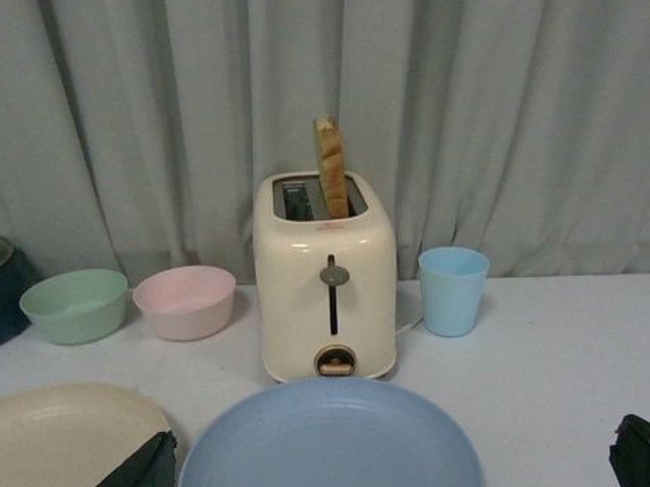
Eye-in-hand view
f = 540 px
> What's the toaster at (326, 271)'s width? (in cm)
13 centimetres
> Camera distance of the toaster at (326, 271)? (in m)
0.44 metres
